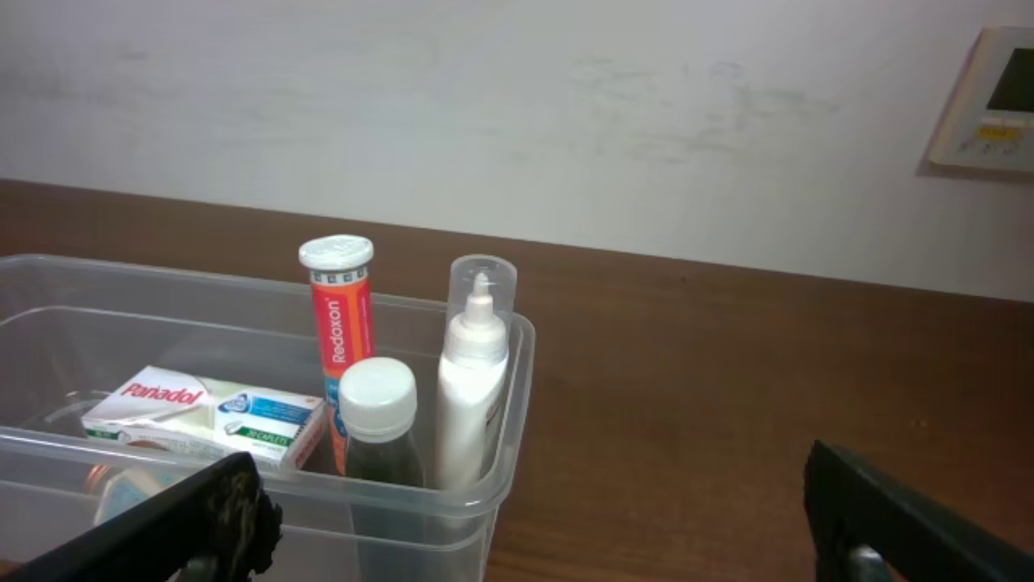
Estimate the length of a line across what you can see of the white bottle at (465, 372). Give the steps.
Physical span ≈ 3.0 cm
Opposite edges: (440, 369), (504, 378)
Apparent span = √((504 - 440)² + (378 - 369)²) = 65 px
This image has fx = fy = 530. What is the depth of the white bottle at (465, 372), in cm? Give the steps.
Depth = focal length × physical span / apparent span = 530 × 3.0 / 65 = 24.5 cm
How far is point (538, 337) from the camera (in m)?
0.454
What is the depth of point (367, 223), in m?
0.648
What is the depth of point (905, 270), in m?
0.581
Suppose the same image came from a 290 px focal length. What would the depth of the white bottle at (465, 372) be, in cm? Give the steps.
Depth = focal length × physical span / apparent span = 290 × 3.0 / 65 = 13.4 cm
